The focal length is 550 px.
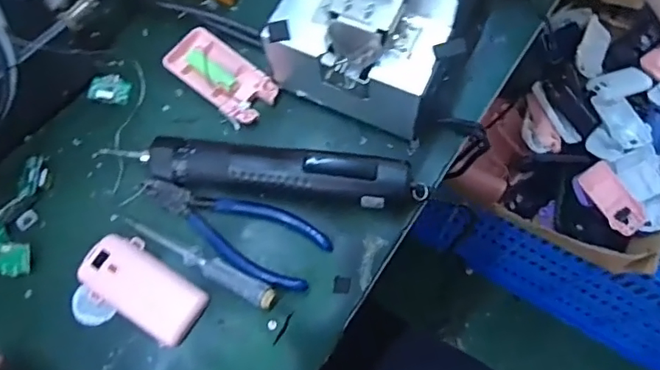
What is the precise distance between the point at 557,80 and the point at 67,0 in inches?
24.18

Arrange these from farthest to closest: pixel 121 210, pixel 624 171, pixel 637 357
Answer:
pixel 637 357, pixel 624 171, pixel 121 210

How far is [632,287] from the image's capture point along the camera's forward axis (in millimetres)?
825

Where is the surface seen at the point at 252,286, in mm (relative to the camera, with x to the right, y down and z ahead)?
(-57, 74, 406)

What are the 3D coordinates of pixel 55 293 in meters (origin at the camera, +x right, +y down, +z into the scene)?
(-0.203, 0.081, 0.412)

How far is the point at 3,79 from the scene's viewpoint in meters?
0.387

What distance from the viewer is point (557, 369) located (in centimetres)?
107.1

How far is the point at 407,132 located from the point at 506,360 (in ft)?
2.634

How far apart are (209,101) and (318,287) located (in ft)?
0.581

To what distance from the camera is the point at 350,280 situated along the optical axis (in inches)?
16.35

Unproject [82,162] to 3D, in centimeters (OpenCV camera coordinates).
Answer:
(-19.9, -1.8, 44.8)

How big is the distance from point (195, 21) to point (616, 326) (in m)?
0.905

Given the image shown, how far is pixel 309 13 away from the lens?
0.391 m

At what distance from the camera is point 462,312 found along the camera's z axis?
3.555ft

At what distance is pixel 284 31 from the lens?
15.35 inches

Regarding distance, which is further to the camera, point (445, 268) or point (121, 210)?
point (445, 268)

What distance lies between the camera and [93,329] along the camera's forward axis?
1.318 feet

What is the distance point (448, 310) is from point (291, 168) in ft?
2.505

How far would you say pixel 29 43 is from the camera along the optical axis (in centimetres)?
39.9

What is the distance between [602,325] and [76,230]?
0.950m

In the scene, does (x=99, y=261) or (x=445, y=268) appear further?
(x=445, y=268)

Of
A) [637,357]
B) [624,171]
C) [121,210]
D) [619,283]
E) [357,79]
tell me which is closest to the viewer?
[357,79]

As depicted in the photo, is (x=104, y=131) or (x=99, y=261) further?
(x=104, y=131)
